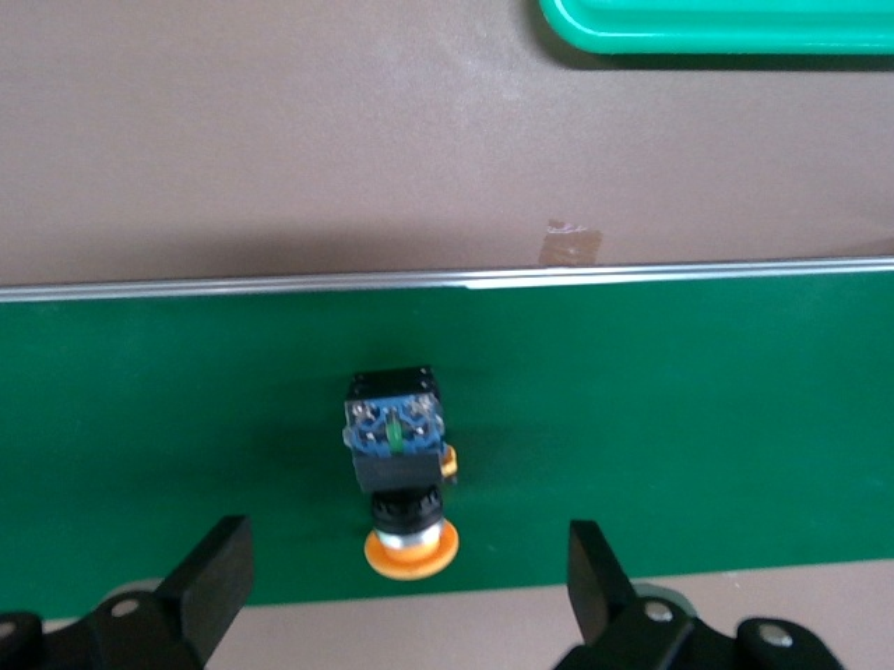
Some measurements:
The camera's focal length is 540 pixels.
To line up with the gripper, the dark green belt at pixel (699,418) should be shifted sideways, as seen in the image, to the left.
direction to move the dark green belt at pixel (699,418) to reach the button at pixel (402,475), left or right: left
